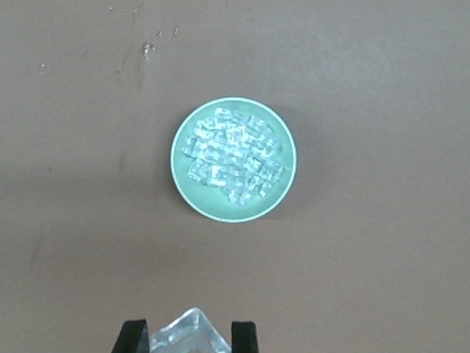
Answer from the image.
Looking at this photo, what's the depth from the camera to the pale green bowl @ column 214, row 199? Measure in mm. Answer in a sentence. The pale green bowl @ column 214, row 199 sits 575 millimetres from the camera.
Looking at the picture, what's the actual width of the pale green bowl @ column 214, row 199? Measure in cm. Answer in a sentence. The pale green bowl @ column 214, row 199 is approximately 13.7 centimetres in width.
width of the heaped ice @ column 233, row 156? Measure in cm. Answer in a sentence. In reality, the heaped ice @ column 233, row 156 is 10.9 centimetres wide.
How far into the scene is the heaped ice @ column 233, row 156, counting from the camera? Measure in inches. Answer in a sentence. The heaped ice @ column 233, row 156 has a depth from the camera of 22.4 inches.
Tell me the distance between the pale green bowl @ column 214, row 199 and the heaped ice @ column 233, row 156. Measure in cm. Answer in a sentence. Taking depth into account, the pale green bowl @ column 214, row 199 and the heaped ice @ column 233, row 156 are 5.4 centimetres apart.
